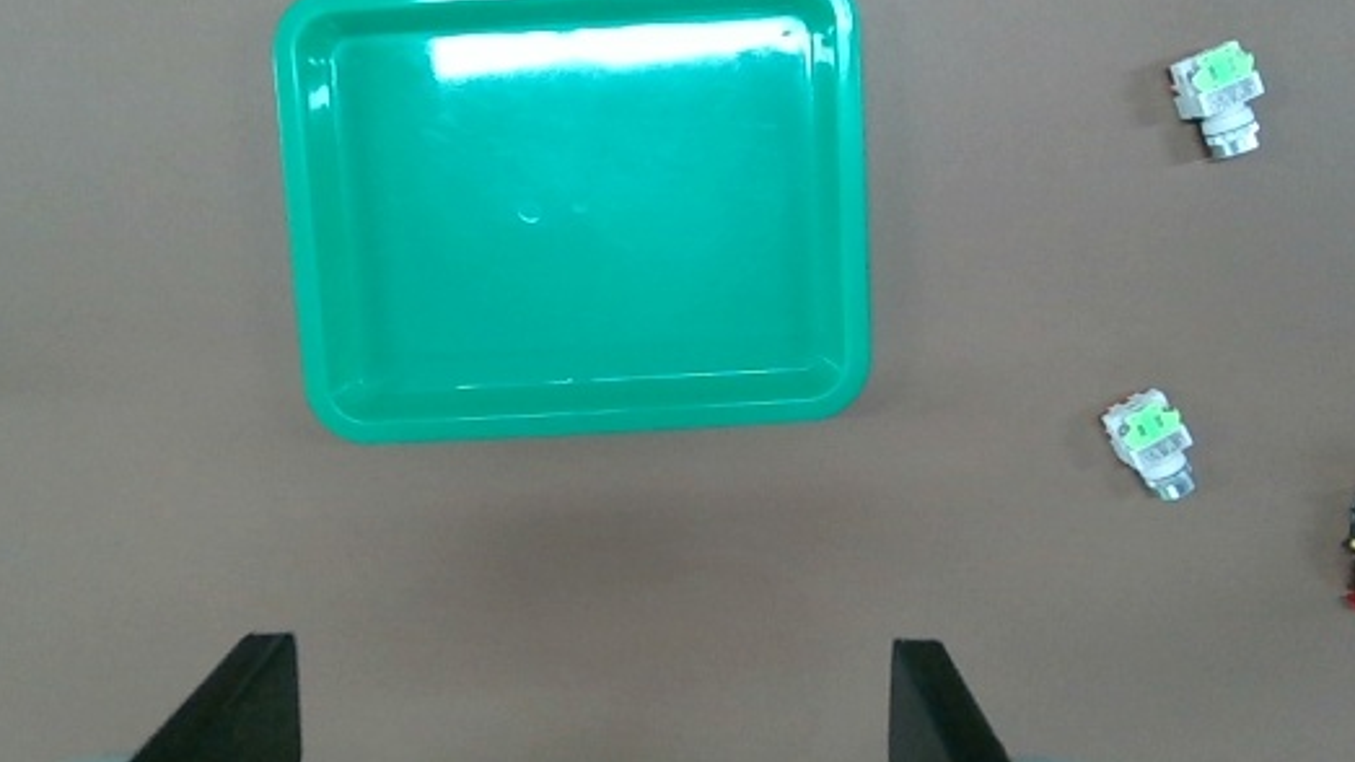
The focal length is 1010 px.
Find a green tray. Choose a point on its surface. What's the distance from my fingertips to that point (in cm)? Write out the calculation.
Where the fingertips would meet: pixel (598, 660), depth ≈ 16.4 cm
Green tray: pixel (576, 193), depth ≈ 60.6 cm
Forward = object depth − fingertip depth = 60.6 − 16.4 = 44.2 cm
Right of the fingertips ≈ -4.1 cm
Down from the fingertips ≈ -11.5 cm
Total distance = √(forward² + right² + down²) = √(44.2² + (-4.1)² + (-11.5)²) = 45.9 cm
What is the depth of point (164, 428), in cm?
63.0
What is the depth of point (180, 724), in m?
0.122
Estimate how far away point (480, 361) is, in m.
0.620
